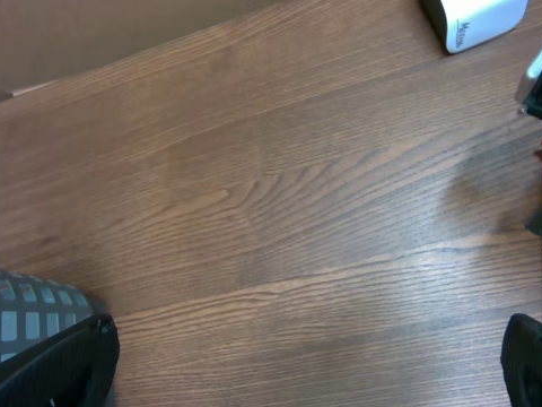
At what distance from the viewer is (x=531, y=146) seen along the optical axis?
0.360m

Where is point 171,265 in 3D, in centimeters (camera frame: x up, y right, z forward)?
(-7.4, -11.9, 45.4)

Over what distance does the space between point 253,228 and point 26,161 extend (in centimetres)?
38.5

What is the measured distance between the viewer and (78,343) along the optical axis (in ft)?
0.278

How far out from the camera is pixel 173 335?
429 mm

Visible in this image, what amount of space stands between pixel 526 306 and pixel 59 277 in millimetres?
546

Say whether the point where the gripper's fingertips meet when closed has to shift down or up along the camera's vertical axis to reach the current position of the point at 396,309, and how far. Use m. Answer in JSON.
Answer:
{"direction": "down", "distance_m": 0.073}

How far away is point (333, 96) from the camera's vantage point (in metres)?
0.449

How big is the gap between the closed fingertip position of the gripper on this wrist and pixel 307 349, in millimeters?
308

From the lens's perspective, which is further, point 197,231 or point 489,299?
point 197,231

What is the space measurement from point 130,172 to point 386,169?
337mm

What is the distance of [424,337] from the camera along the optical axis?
345 mm

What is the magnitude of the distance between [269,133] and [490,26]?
279mm

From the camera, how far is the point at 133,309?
1.489 ft

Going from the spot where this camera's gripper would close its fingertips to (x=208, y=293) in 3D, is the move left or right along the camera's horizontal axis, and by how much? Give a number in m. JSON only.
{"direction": "left", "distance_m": 0.079}

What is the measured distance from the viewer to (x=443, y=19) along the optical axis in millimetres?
387

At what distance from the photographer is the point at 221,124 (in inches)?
19.25

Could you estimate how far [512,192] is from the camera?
1.163 ft

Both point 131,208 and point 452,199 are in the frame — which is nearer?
point 452,199

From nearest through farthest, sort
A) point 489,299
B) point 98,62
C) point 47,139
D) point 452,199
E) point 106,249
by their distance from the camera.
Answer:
1. point 489,299
2. point 452,199
3. point 106,249
4. point 47,139
5. point 98,62

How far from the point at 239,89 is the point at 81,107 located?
0.255m

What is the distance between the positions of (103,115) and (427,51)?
0.455 m

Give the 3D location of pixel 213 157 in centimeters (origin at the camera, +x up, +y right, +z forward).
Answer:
(5.8, -7.2, 47.8)

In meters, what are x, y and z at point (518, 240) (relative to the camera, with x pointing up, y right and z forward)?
(-0.037, 0.246, 0.341)

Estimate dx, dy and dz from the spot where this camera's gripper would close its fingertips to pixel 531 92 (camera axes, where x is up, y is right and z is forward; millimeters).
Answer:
(103, 153, 117)

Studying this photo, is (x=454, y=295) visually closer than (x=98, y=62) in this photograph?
Yes

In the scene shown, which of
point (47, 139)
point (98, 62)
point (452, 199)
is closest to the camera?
point (452, 199)
